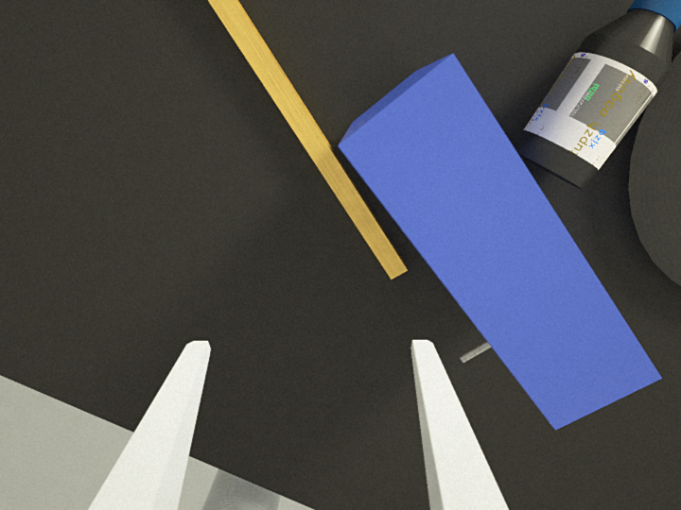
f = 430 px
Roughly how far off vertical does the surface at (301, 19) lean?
Approximately 90 degrees
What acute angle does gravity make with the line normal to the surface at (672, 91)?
Approximately 8 degrees
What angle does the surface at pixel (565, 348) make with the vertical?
Approximately 90 degrees
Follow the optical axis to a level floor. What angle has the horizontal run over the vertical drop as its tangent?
Approximately 21 degrees
